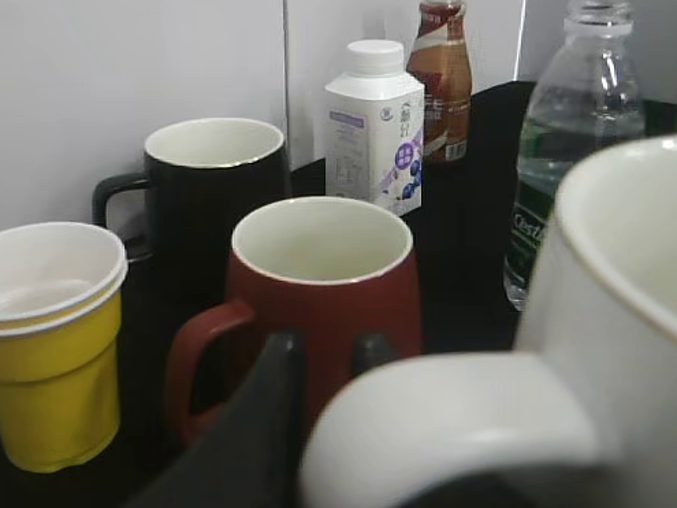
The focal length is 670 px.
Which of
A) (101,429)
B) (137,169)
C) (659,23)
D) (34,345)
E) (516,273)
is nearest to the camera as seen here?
(34,345)

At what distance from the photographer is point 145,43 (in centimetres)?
42.8

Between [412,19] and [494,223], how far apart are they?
0.850 ft

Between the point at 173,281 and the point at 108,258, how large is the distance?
11.1cm

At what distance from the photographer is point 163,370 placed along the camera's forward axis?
0.342m

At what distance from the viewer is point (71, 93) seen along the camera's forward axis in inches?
15.76

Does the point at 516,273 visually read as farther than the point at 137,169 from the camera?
No

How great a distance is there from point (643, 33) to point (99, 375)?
0.713 m

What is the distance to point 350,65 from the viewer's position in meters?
0.460

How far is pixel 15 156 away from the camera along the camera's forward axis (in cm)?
38.7

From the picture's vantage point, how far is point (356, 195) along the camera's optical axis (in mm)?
486

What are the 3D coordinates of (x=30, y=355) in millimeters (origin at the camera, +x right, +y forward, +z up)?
(-115, 252, -38)

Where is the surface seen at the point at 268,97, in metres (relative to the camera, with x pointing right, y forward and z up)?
(-0.056, 0.528, 0.124)

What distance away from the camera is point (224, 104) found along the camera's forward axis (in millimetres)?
496

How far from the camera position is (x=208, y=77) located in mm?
475

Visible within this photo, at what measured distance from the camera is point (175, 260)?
389mm

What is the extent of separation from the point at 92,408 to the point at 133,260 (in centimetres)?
16.2

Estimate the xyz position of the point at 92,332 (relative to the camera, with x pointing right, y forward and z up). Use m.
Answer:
(-0.097, 0.265, -0.031)

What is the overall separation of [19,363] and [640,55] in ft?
2.426

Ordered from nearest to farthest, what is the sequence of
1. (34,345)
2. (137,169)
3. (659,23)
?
(34,345)
(137,169)
(659,23)

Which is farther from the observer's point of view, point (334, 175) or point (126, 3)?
point (334, 175)

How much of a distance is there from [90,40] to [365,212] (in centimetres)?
21.2

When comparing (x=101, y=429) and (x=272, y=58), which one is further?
(x=272, y=58)
